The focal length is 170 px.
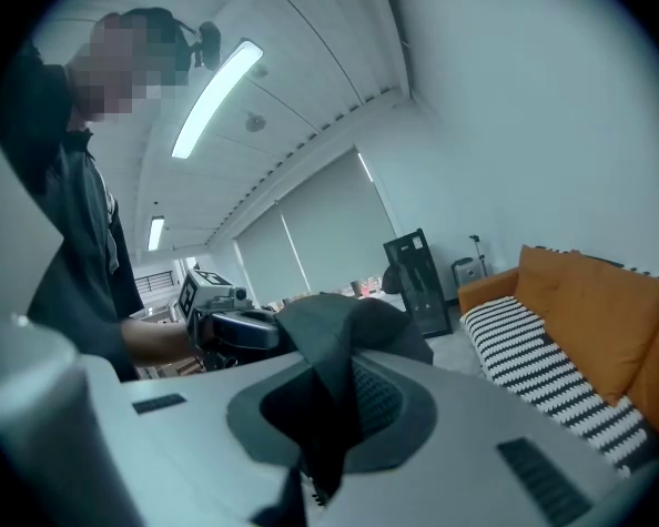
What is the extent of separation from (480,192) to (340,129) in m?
1.941

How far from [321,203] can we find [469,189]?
2.032 m

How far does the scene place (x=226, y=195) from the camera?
267.5 centimetres

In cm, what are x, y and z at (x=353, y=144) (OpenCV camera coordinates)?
(32.9, -169.5, 209.6)

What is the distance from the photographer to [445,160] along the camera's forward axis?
4.959 feet

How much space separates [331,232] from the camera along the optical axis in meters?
2.585

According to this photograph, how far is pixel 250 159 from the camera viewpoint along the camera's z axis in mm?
2094

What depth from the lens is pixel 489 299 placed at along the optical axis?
0.892m

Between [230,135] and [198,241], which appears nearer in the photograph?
[230,135]

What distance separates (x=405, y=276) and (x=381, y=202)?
1.168m

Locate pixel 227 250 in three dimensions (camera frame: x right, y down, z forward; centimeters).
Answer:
(-248.5, -33.1, 377.1)

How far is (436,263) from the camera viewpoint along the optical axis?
1.783m

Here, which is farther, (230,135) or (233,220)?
(233,220)

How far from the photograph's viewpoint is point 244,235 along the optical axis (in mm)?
3621

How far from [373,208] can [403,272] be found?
1.131 metres

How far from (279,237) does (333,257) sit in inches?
47.25

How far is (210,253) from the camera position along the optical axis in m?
4.109

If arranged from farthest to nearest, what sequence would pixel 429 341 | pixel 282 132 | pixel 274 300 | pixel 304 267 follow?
pixel 274 300 > pixel 304 267 > pixel 282 132 > pixel 429 341

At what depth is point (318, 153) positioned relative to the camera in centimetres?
226.1

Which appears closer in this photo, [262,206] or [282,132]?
[282,132]

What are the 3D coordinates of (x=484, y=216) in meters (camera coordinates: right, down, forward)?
(1.689, -0.520, 1.403)

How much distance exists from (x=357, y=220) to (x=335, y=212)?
376mm

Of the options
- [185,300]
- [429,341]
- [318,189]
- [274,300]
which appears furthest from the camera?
[274,300]
